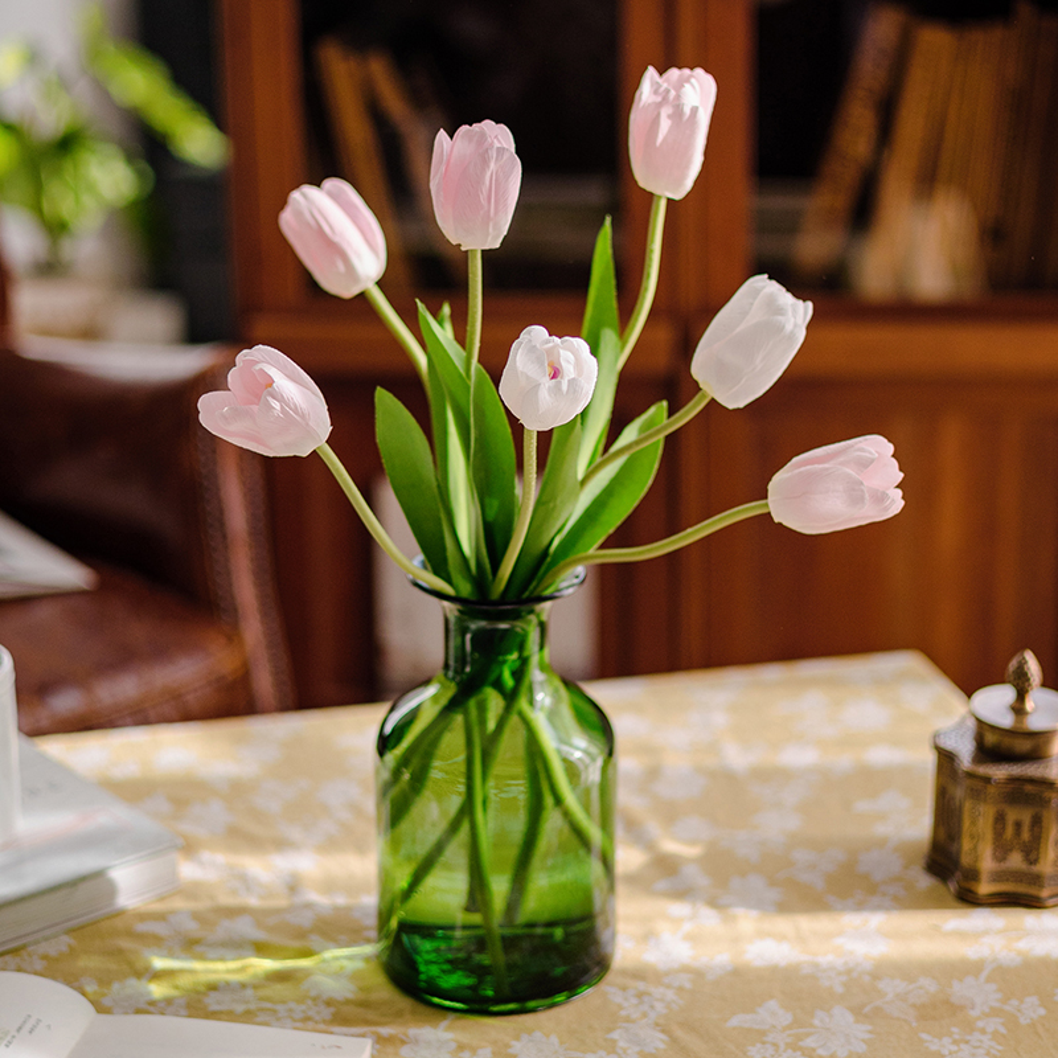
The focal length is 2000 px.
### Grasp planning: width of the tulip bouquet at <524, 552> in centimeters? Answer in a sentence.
The span of the tulip bouquet at <524, 552> from edge to edge is 31.4 cm.

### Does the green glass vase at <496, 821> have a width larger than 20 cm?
no

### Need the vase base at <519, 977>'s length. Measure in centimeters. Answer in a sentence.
At full length, the vase base at <519, 977> measures close to 10.4 cm.

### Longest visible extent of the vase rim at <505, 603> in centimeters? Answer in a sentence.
The length of the vase rim at <505, 603> is about 7.6 cm.

